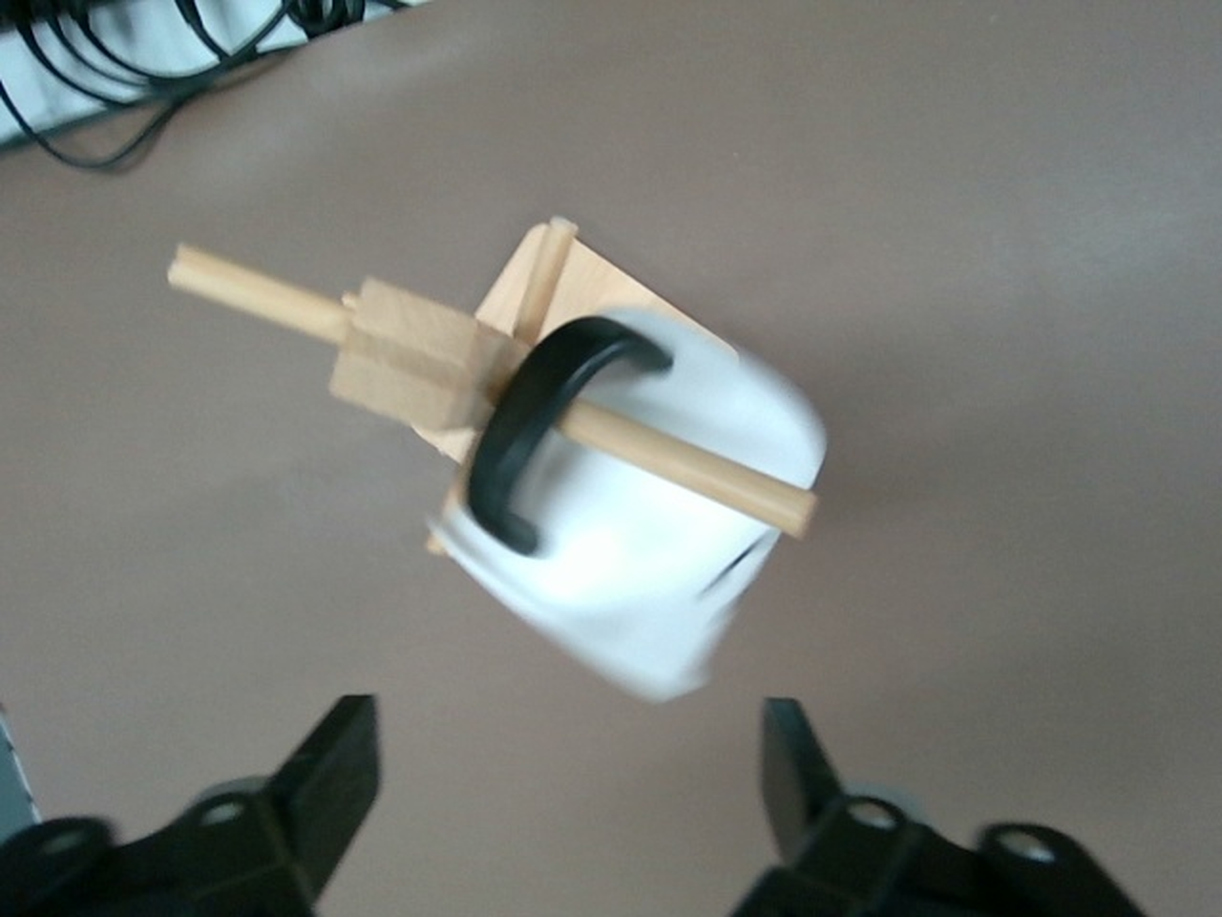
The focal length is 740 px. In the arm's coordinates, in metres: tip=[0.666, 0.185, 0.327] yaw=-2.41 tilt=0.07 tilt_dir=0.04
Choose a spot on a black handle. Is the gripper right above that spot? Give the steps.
Black handle: pixel (592, 342)
Spot straight below the gripper: (631, 539)
Offset right in the picture ≈ 0.006 m (as if seen from straight overhead; perspective puts the point's pixel left of the landing spot)
Offset up in the picture ≈ 0.090 m
Picture right, in the arm's axes = (cos(yaw), sin(yaw)) = (cos(-2.41), sin(-2.41)) = (-0.744, -0.668)
Picture up, in the arm's axes = (-sin(yaw), cos(yaw)) = (0.668, -0.744)
Move = offset right × picture right + offset up × picture up = 0.006 × (-0.744, -0.668) + 0.090 × (0.668, -0.744) = (0.056, -0.071) m
Target = tip + move = (0.666, 0.185) + (0.056, -0.071) = (0.722, 0.114) m
Length of the move = √(0.056² + (-0.071)²) = 0.090 m
Lined up (within 0.02 m)? 0.090 ≥ 0.02, so no
